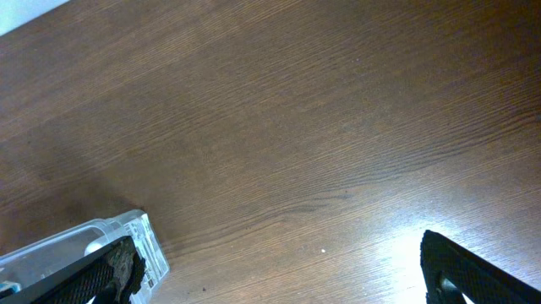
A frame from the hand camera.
Which is the closer of the two, the spot at <512, 138> or the spot at <90, 174>?
=> the spot at <512, 138>
In this picture, how far from the camera is the spot at <52, 12>?
=> 40.9 centimeters
In three-dimensional space, how far apart are the spot at <52, 12> and the spot at <473, 12>?
=> 59.6 centimeters
What is the Euclidean distance between the spot at <90, 174> and the spot at <505, 79>?
=> 60.0 centimeters
